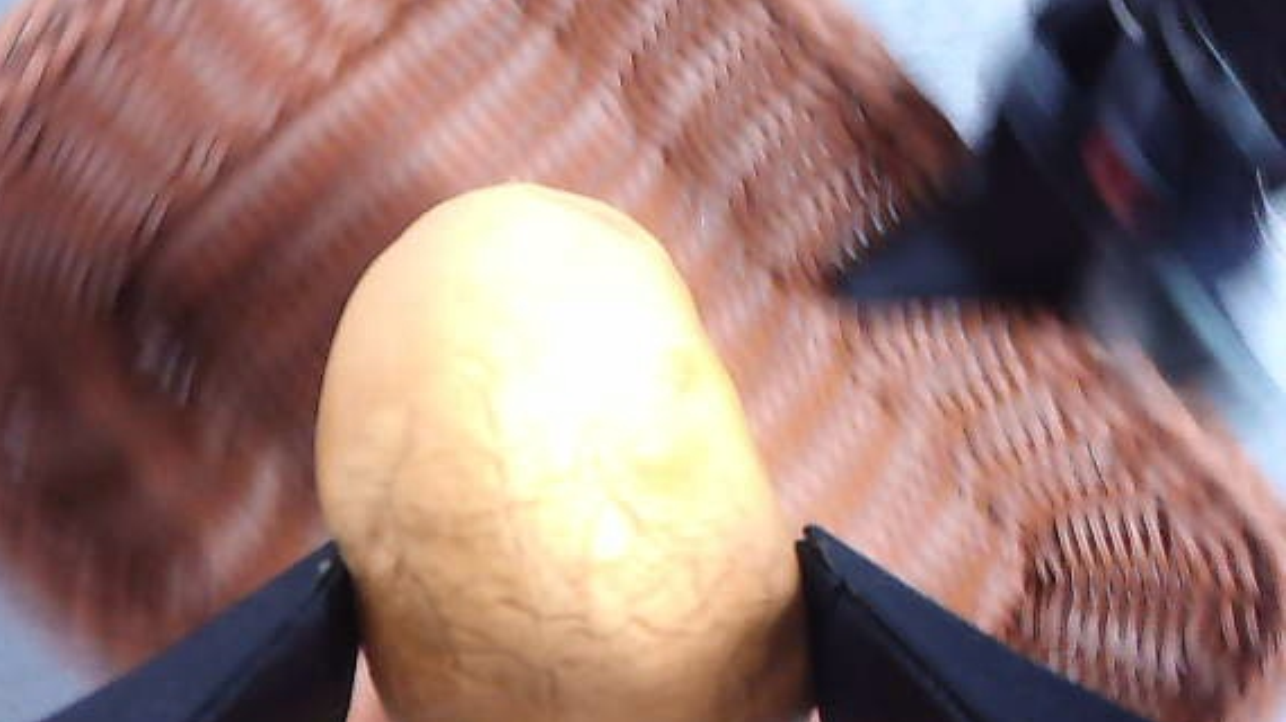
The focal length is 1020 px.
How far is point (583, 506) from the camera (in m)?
0.120
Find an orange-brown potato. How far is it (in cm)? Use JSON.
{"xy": [553, 535], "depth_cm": 11.9}
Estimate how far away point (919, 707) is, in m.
0.120
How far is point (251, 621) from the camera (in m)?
0.123
